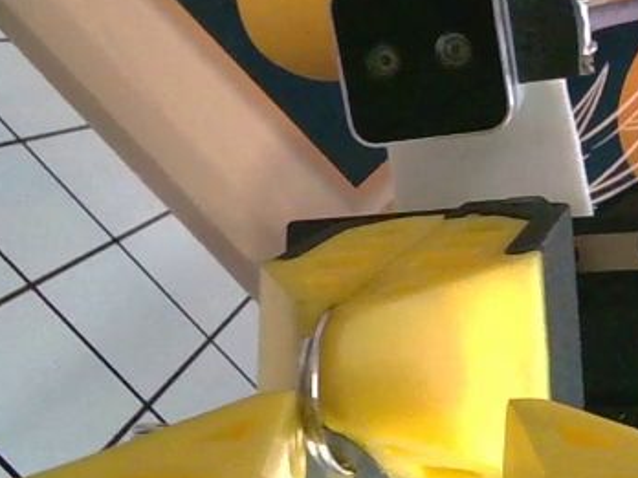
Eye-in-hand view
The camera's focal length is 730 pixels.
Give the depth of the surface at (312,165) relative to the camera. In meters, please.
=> Roughly 0.692 m from the viewpoint.
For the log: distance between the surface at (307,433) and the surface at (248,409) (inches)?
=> Roughly 0.4 in in a straight line.
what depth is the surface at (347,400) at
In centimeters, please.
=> 9.7 cm.
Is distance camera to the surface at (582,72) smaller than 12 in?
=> Yep.
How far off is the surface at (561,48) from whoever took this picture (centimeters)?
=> Maybe 16.8 cm.
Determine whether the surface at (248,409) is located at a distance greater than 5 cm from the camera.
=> Yep.
